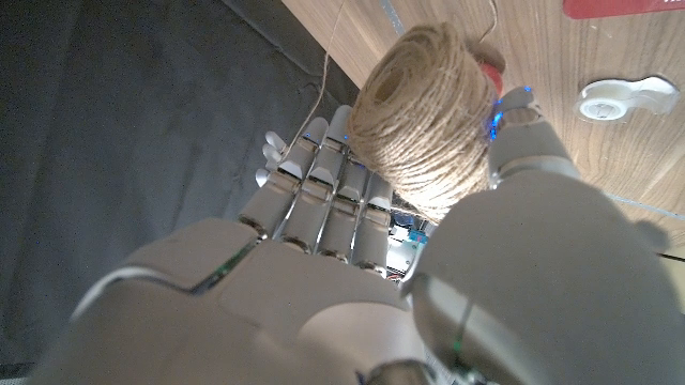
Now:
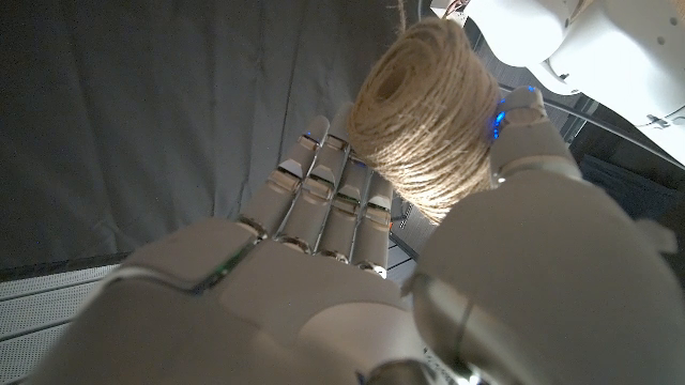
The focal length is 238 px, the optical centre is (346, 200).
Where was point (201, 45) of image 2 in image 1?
[186, 159]
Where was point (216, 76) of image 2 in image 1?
[193, 185]
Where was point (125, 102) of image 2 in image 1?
[83, 198]
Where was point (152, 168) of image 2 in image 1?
[85, 266]
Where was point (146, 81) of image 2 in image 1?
[114, 182]
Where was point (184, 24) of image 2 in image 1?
[174, 141]
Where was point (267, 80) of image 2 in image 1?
[244, 194]
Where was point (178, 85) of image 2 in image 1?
[149, 188]
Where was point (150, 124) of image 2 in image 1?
[102, 221]
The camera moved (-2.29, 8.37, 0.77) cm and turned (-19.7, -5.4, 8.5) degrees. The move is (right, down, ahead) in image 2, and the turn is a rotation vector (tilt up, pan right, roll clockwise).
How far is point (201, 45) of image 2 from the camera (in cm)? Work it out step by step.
In image 1: (186, 159)
Lens distortion: small, but non-square pixels can throw off triangulation
Depth by eye ≈ 47.4 cm
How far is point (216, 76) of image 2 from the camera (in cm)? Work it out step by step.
In image 1: (193, 185)
Lens distortion: small, but non-square pixels can throw off triangulation
Depth by eye ≈ 51.4 cm
